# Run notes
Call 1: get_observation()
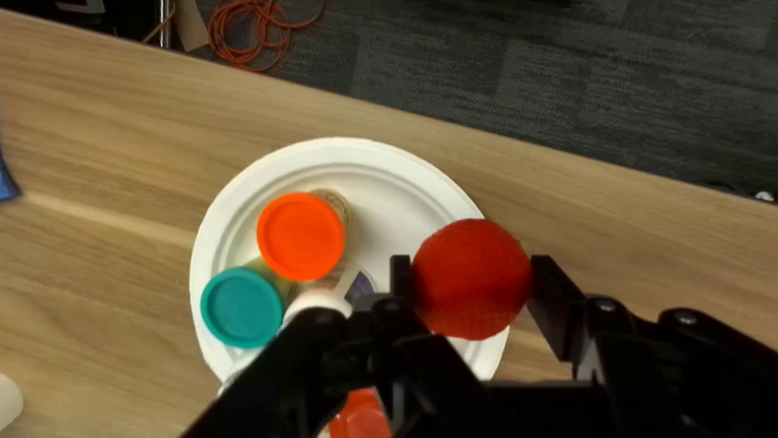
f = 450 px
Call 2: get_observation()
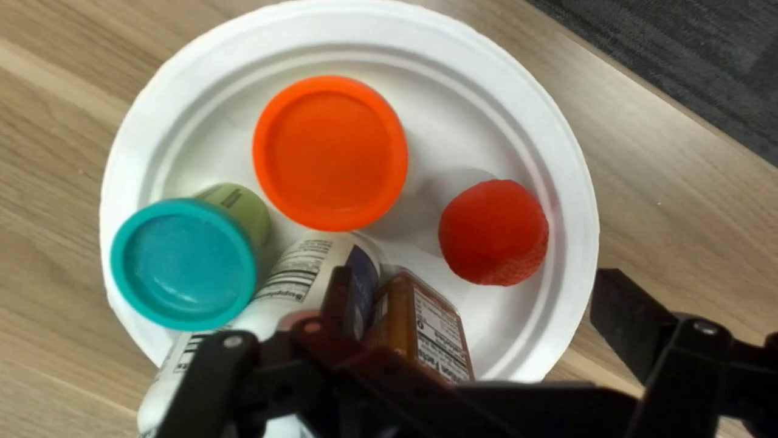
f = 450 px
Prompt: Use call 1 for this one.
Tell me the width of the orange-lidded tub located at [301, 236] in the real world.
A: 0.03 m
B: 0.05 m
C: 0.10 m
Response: B: 0.05 m

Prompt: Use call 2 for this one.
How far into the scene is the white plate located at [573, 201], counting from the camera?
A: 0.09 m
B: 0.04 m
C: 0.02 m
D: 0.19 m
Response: D: 0.19 m

